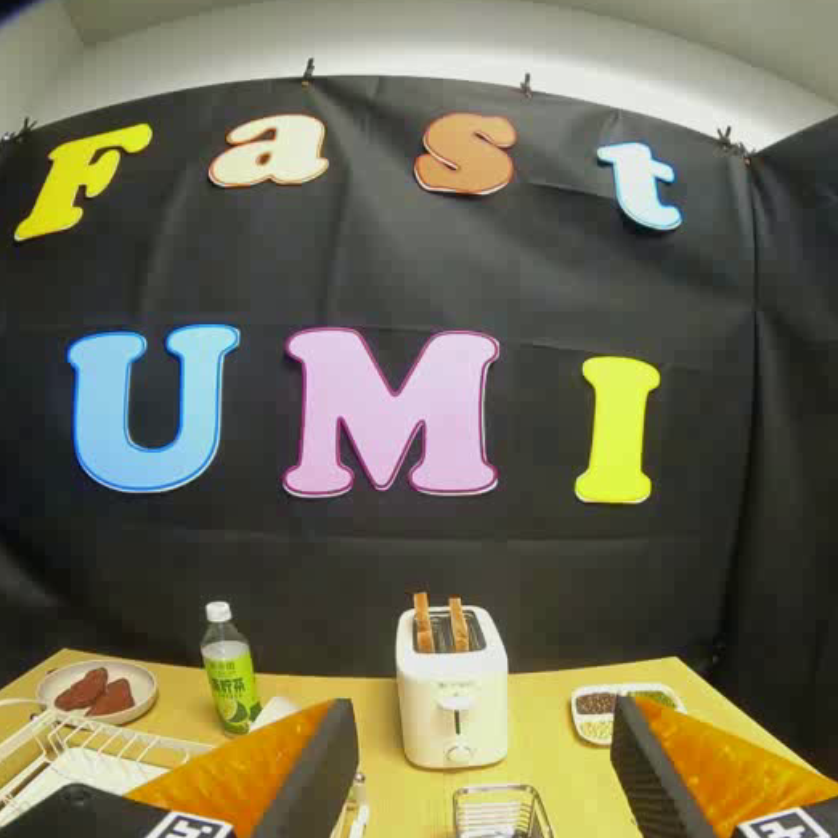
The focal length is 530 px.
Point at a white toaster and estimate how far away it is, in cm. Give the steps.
Pixel: (451, 689)
Edge pixels: (395, 682), (508, 682)
Apparent size = 508 - 395 = 113 px
Physical size ≈ 11.6 cm
Depth = focal length × physical size / apparent size = 530 × 11.6 / 113 = 54.4 cm
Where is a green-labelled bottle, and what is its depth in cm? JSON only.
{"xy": [231, 668], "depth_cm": 51.6}
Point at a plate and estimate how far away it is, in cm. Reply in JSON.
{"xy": [143, 699], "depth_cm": 55.2}
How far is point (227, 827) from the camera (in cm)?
6.4
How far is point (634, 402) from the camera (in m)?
0.920
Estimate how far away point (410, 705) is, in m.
0.506
